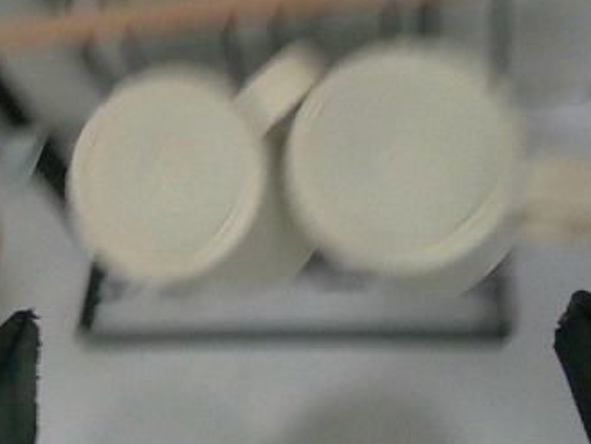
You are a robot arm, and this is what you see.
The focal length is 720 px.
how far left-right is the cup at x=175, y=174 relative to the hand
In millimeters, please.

left by 19 mm

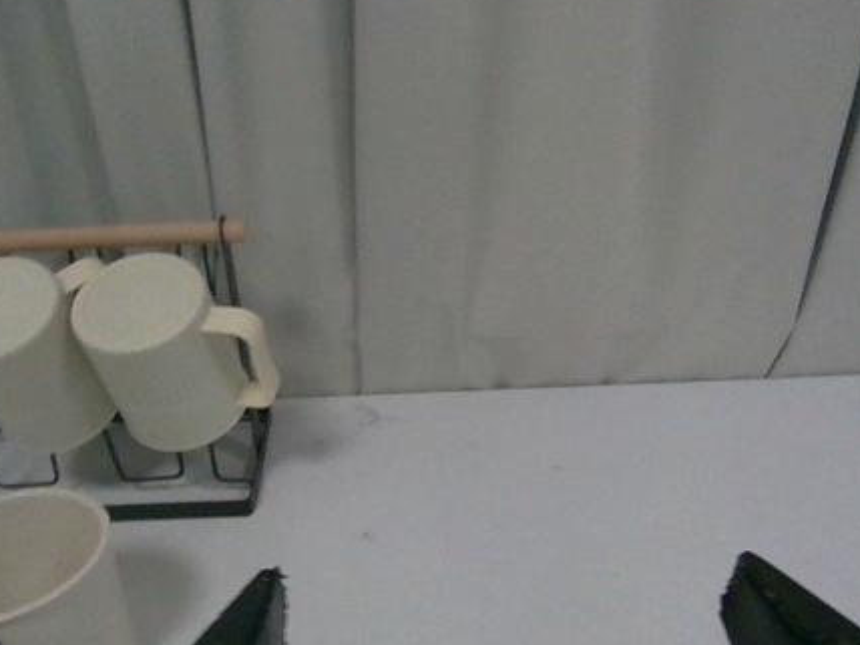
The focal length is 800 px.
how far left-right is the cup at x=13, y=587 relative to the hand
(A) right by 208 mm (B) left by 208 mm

B

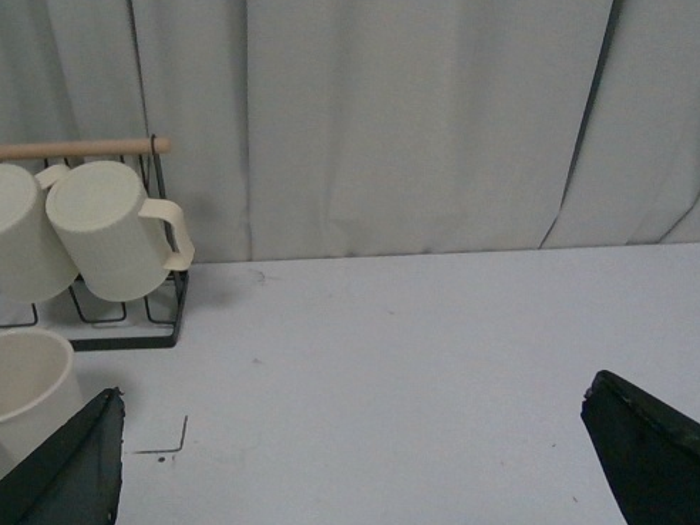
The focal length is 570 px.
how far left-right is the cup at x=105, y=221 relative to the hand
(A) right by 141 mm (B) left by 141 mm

B

